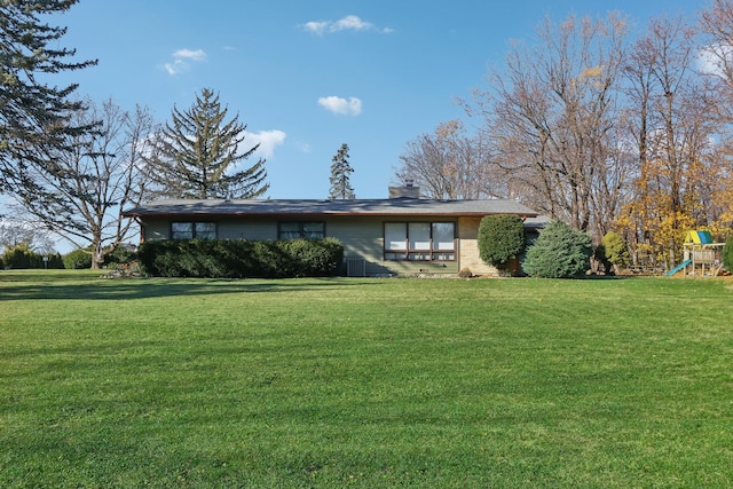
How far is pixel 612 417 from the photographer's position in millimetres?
3693

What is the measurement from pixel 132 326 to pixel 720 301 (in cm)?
1010

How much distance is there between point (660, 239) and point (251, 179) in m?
30.6

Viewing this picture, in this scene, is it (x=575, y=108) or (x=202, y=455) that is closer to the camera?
(x=202, y=455)

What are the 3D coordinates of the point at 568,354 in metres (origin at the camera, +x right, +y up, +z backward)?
(2.14, -1.16, -5.50)

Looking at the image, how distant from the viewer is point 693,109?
2189cm

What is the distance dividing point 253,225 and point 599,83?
17271 millimetres

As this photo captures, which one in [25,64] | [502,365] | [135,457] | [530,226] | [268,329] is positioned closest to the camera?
[135,457]

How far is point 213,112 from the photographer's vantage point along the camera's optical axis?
41.9m

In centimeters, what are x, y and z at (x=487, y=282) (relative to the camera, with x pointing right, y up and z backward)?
(362, -113, -1558)

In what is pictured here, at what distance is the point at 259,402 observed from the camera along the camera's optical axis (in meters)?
4.00

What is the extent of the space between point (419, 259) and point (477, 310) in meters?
11.6

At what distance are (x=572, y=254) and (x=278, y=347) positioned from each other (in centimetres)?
1369

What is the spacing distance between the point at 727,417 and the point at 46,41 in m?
23.4

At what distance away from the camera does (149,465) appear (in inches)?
115

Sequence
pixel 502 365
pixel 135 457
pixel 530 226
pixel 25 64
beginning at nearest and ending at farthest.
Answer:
pixel 135 457 < pixel 502 365 < pixel 25 64 < pixel 530 226

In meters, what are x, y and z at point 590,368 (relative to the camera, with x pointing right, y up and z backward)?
(2.15, -1.19, -4.99)

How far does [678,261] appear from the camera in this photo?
22.8 m

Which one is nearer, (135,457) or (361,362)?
(135,457)

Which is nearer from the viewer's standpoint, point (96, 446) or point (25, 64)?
point (96, 446)

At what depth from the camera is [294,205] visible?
21.8 metres

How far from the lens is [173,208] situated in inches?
817

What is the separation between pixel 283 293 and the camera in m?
11.9
